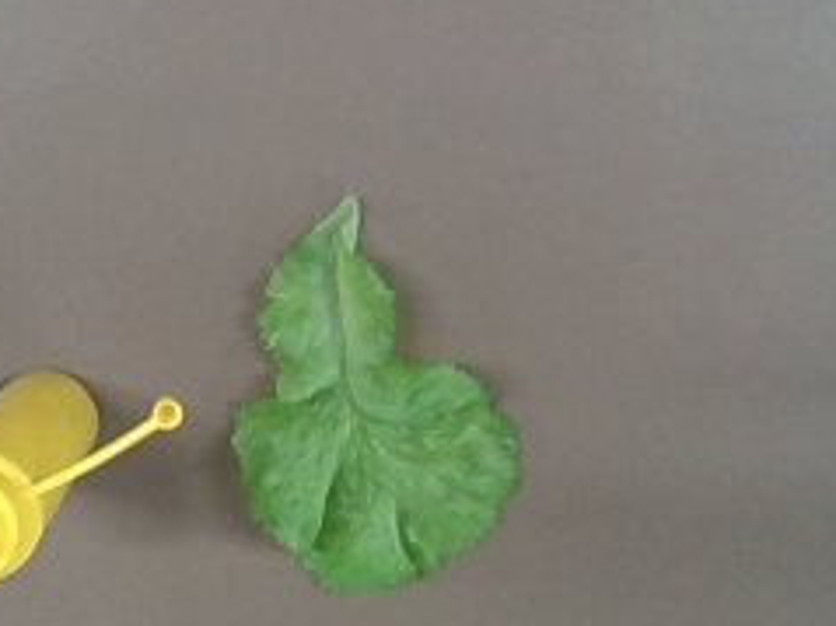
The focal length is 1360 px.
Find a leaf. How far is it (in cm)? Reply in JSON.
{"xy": [379, 459], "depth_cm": 58.9}
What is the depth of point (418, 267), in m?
0.59
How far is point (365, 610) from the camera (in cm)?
61.0
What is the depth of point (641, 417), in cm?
60.1
